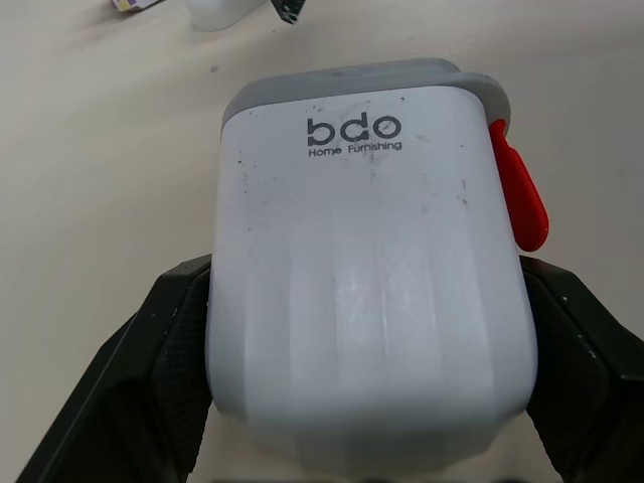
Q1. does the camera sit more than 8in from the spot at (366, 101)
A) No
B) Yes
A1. A

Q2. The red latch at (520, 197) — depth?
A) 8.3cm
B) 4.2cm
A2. A

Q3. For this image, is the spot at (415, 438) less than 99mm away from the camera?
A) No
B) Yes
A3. B

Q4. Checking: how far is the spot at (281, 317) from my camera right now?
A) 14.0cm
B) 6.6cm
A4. B

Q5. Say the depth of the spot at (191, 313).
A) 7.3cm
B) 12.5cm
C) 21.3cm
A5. A

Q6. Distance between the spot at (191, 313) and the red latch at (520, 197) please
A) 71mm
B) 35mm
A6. A

